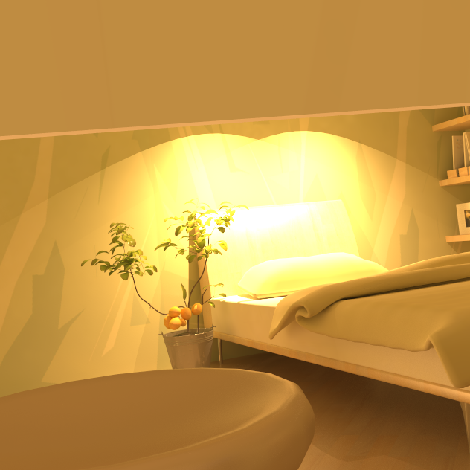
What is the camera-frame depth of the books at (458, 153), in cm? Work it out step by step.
Edge pixels: (456, 135), (458, 176)
True span across the line of sight ≈ 29.1 cm
Span in pixels = √((458 - 456)² + (176 - 135)²) = 41 px
Focal length ≈ 660 px
Depth = focal length × true span / span in pixels = 660 × 29.1 / 41 = 468.4 cm
